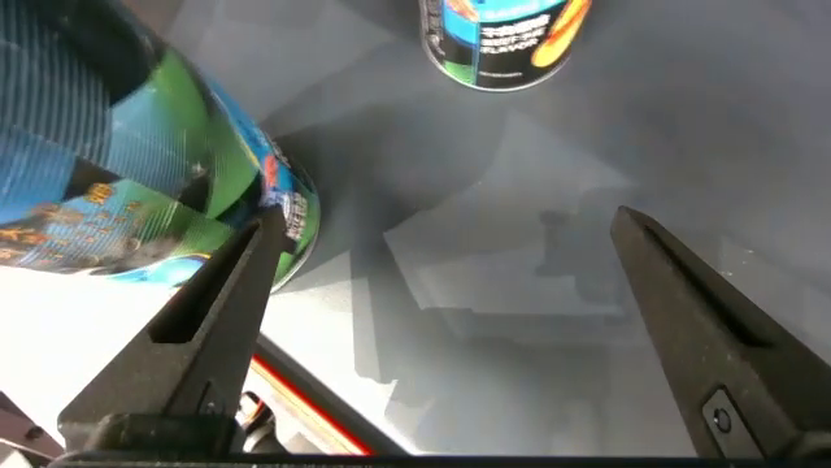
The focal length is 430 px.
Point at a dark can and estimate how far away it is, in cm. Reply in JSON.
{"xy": [497, 40], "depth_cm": 14.0}
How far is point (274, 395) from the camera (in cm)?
15.2
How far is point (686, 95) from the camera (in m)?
0.158
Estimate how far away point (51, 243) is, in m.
0.071
